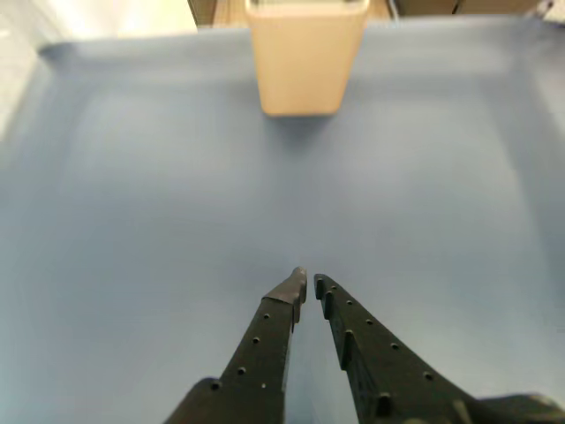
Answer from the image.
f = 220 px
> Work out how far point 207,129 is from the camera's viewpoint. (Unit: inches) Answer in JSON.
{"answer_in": 10.4}
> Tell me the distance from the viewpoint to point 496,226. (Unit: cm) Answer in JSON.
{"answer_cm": 20.9}
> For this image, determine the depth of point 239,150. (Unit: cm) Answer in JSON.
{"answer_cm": 25.3}
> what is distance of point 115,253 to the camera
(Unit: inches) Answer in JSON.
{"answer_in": 8.9}
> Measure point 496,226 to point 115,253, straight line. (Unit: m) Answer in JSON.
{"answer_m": 0.383}
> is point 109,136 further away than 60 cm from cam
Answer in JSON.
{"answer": false}
